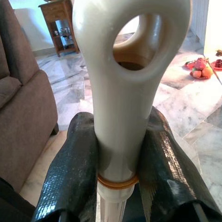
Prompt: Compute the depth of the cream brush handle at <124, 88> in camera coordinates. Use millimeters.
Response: Approximately 61 mm.

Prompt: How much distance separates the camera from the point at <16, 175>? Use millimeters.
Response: Approximately 836 mm.

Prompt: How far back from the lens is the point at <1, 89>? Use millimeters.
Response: Approximately 829 mm.

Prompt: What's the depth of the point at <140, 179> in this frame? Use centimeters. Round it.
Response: Approximately 8 cm.

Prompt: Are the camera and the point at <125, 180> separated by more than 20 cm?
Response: No.

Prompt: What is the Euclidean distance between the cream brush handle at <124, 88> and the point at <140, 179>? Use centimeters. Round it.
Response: Approximately 4 cm.

